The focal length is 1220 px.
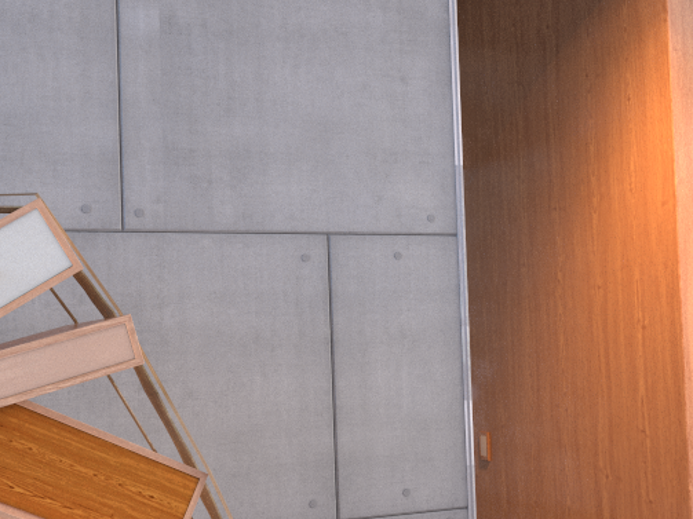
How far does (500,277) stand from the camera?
5064mm

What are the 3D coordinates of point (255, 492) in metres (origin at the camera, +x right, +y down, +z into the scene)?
(-0.21, 0.54, 2.85)

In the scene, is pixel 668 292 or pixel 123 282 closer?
pixel 123 282

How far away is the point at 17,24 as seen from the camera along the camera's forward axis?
2.72 m

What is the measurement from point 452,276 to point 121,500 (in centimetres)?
130

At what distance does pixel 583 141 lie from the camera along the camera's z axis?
453 cm

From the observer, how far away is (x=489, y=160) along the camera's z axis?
16.9ft

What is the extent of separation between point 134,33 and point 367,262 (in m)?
0.77

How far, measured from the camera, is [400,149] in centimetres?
308

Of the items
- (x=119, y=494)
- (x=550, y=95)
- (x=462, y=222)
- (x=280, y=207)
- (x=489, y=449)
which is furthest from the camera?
(x=489, y=449)

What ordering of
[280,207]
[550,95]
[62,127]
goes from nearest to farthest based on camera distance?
[62,127], [280,207], [550,95]

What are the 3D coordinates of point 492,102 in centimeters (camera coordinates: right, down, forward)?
(62, -66, 513)

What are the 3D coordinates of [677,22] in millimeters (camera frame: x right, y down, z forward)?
(1118, -802, 4099)

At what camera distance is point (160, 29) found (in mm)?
2854

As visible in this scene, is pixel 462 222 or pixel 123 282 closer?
pixel 123 282

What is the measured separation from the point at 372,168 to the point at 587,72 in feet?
5.72

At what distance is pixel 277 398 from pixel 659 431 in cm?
175

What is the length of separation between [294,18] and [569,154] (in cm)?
190

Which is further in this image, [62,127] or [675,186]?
[675,186]

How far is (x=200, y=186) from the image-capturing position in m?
2.86

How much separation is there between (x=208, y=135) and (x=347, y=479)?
0.89 m

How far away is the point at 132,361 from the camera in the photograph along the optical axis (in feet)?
6.46

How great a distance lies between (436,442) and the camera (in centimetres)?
305
